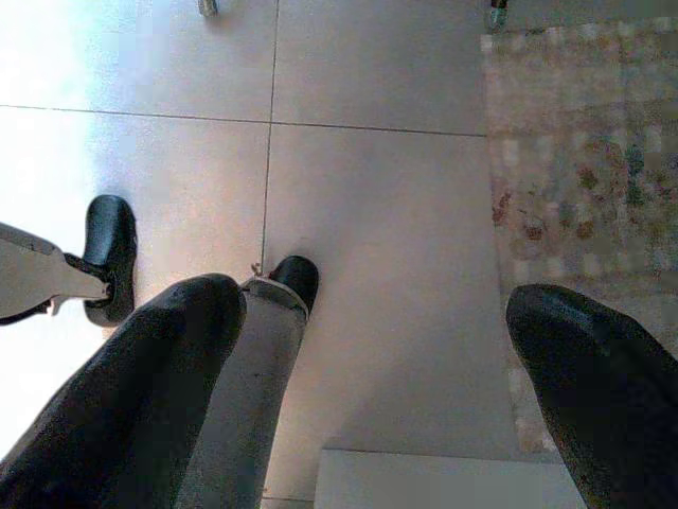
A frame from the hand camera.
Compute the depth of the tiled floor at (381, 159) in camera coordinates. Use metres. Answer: 0.631 m, roughly.
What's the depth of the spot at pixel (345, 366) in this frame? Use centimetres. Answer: I'd estimate 63.7 cm.
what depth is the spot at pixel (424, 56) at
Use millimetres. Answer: Roughly 632 mm from the viewpoint.
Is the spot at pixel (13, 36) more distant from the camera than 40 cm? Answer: yep
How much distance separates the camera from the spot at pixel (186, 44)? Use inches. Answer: Estimated at 24.7 in.
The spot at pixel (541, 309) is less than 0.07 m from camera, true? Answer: nope
